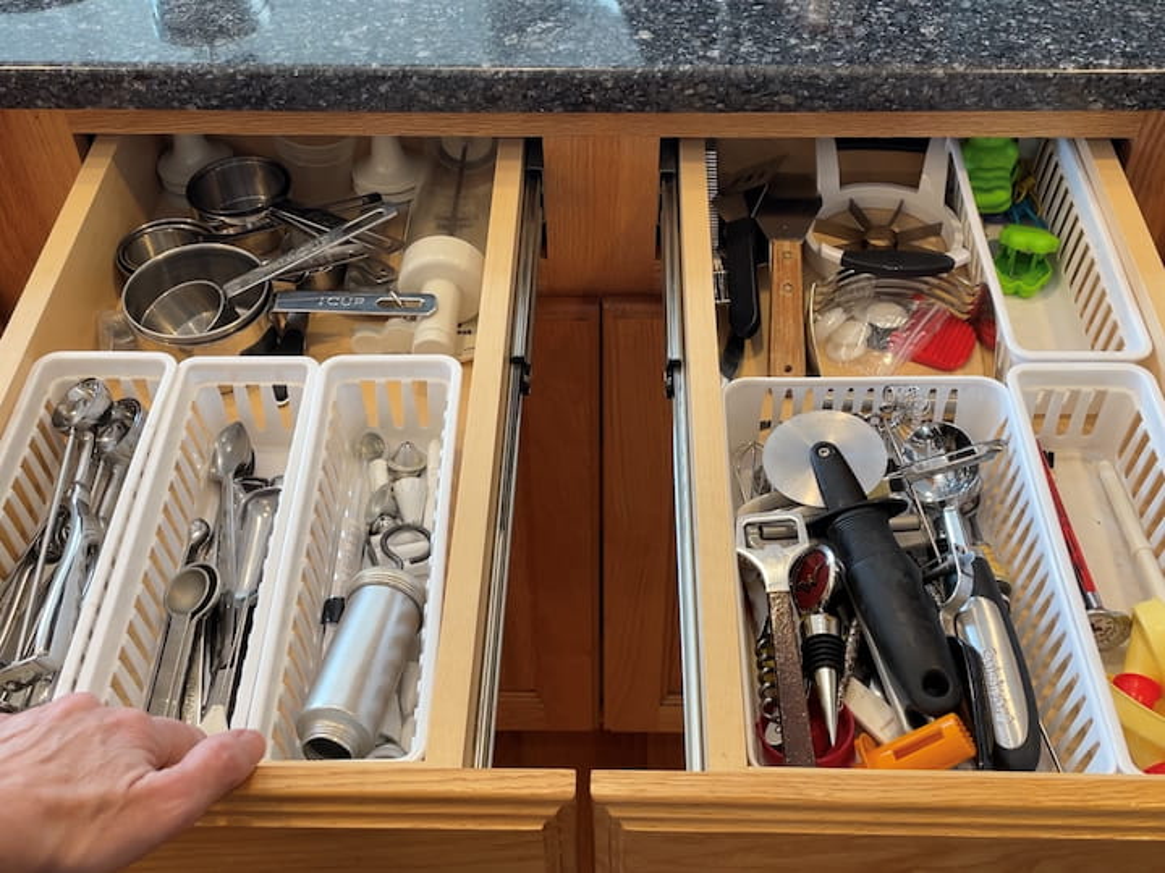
1. How far does the white slotted basket located at [332, 511] lie from the point of view of this shot? No need to be exact.
94 centimetres
2. Let's figure out how wide the white slotted basket located at [332, 511] is. No need to be exact.
8 centimetres
3. What's the depth to the metal canister? No need to be exact.
84 centimetres
